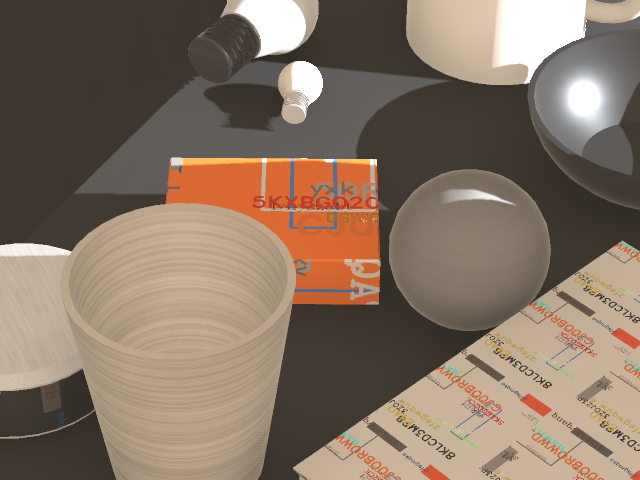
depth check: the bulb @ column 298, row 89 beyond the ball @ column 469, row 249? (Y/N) Y
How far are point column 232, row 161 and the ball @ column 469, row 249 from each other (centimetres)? ~13.8 cm
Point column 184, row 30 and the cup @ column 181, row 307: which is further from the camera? Point column 184, row 30
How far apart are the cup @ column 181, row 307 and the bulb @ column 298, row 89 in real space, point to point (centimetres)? ~19.8 cm
